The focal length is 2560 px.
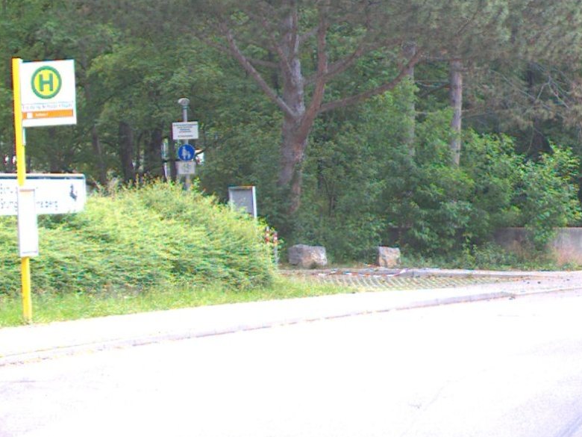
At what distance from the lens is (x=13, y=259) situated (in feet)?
115

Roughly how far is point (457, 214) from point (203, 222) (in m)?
19.2

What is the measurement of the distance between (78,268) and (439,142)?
1022 inches

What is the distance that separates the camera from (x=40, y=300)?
113 ft

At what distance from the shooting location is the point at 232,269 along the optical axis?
42.5m

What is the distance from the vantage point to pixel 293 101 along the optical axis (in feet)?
213

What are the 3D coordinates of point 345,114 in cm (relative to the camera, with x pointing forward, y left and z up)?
(6851, -147, 275)

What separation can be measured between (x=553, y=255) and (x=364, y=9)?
7.49m

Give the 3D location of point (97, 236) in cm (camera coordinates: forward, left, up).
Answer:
(3823, 287, -26)

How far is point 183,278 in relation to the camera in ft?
132

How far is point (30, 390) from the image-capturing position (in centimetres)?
2242

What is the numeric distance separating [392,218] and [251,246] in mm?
16543

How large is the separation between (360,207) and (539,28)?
38.9 feet

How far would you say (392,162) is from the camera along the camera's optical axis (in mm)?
59469

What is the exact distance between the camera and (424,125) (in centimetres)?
6100

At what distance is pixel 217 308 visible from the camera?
37222mm

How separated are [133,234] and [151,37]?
59.7ft

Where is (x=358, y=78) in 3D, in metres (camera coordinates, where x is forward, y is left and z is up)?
(66.66, -1.77, 3.64)
